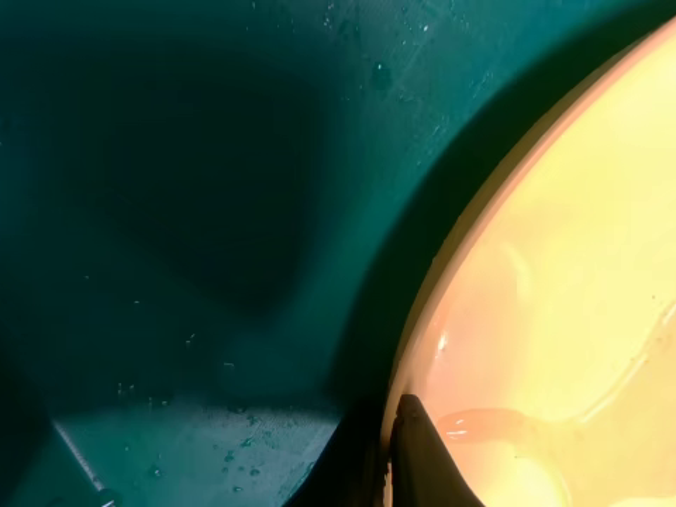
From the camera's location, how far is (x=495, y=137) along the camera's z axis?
0.08 m

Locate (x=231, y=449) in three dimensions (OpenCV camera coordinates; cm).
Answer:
(-2.2, 4.0, 9.6)

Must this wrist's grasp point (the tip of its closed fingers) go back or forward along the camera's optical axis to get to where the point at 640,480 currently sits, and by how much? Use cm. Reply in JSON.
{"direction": "forward", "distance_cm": 2.4}

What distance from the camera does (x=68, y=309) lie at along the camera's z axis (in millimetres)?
80

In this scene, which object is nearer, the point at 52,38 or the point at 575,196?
the point at 52,38

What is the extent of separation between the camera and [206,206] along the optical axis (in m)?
0.08

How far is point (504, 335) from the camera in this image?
9.6 centimetres

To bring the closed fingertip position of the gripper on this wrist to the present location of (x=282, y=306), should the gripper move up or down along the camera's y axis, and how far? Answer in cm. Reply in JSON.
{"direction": "up", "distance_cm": 2.4}

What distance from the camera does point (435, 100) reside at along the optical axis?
7.7 centimetres

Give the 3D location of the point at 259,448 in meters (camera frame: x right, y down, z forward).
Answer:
(-0.016, 0.041, 0.097)

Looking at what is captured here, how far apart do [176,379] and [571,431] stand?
9.3 cm

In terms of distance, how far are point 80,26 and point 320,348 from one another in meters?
0.06

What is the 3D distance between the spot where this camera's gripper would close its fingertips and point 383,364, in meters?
0.01

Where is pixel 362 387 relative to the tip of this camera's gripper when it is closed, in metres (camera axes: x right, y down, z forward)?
(-0.003, -0.006, 0.002)

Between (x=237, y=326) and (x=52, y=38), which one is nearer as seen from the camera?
(x=52, y=38)

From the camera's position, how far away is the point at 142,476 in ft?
0.31

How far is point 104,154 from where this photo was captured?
0.237 ft

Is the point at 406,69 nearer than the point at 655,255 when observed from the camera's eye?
Yes

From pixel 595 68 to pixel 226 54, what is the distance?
6.6 cm

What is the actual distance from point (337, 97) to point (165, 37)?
1.02 inches

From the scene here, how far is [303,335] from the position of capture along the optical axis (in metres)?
0.09

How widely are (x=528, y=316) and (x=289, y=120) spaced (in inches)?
2.50

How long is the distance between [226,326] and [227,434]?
0.082ft

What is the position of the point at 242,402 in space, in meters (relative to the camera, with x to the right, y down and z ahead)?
(-0.019, 0.029, 0.092)

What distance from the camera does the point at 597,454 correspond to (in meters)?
0.11
